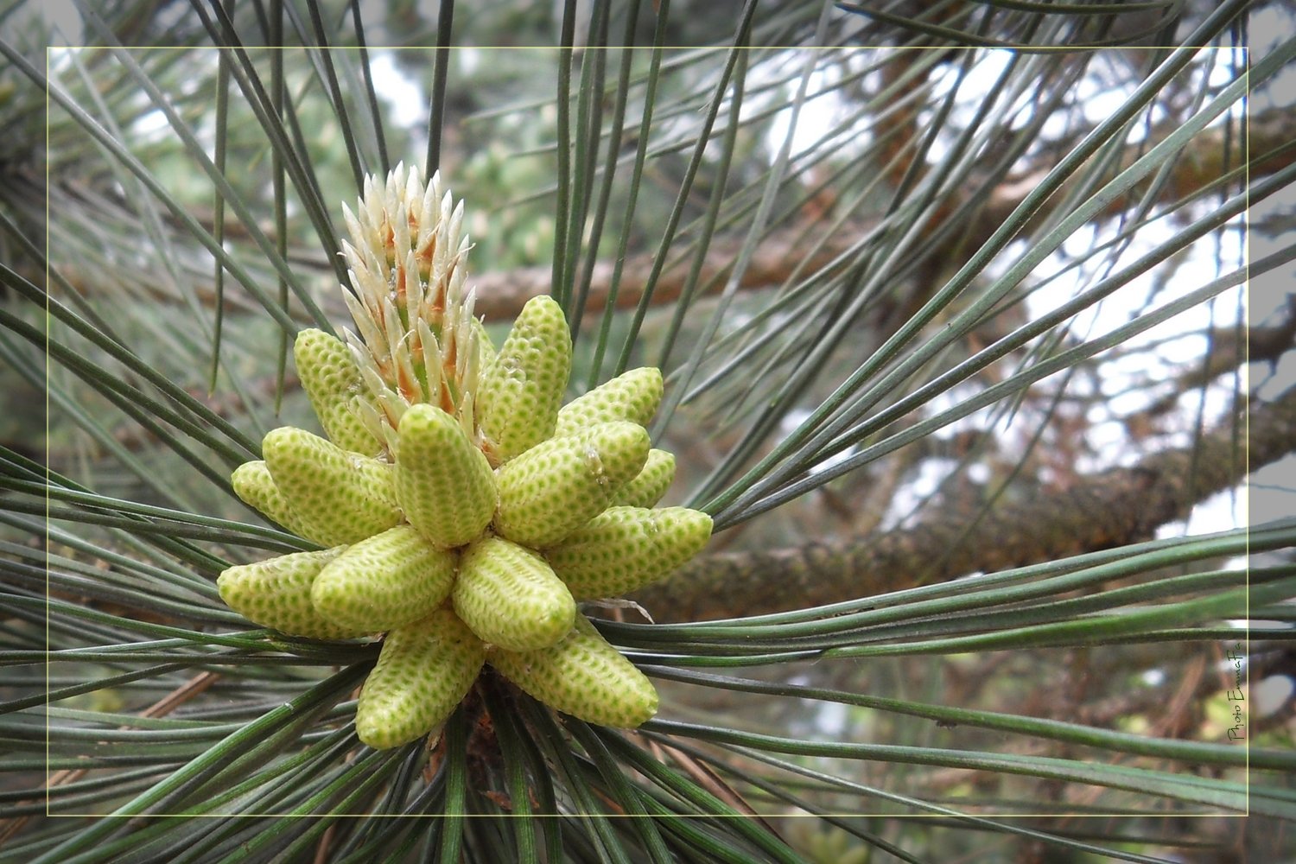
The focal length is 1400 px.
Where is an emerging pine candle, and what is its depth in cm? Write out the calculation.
Location: (456, 487)
Edge pixels: (368, 181), (549, 705)
Apparent size = sqrt((549 - 368)^2 + (705 - 181)^2) = 554 px
Physical size ≈ 7.0 cm
Depth = focal length * physical size / apparent size = 1400 * 7.0 / 554 = 17.7 cm
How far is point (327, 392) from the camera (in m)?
0.189
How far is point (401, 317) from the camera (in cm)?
17.9
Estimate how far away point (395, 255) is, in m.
0.177
